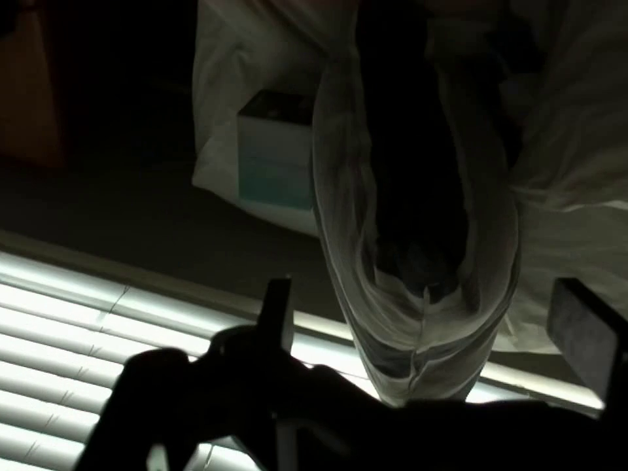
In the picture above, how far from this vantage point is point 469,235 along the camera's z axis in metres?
0.42

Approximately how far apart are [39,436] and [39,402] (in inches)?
2.09

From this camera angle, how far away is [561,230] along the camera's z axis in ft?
1.70

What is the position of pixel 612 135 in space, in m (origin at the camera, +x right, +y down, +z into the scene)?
(0.255, -0.086, 0.399)

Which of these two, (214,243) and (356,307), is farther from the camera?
(214,243)

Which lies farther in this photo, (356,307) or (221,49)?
(221,49)

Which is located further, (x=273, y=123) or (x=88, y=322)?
(x=88, y=322)

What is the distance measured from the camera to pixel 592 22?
1.299 feet

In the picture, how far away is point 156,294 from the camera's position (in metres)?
0.89

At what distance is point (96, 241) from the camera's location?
0.94m

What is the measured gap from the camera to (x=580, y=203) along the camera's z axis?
1.417ft

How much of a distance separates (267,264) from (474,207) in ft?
1.91

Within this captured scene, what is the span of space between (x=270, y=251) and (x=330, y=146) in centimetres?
50.7

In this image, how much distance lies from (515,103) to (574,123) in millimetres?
70

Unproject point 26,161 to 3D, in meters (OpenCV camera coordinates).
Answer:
(-0.566, -0.145, 0.975)

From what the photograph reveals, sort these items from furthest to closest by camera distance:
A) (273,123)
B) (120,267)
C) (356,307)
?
(120,267), (273,123), (356,307)

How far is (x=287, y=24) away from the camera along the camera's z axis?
2.156 ft

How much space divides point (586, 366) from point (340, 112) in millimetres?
401

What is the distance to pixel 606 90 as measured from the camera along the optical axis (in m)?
0.40

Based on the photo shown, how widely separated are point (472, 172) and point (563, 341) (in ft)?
1.04

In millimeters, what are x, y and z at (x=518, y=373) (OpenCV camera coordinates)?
(366, 247, 842)

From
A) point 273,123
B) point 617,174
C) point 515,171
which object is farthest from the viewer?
point 273,123

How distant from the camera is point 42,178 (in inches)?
39.53
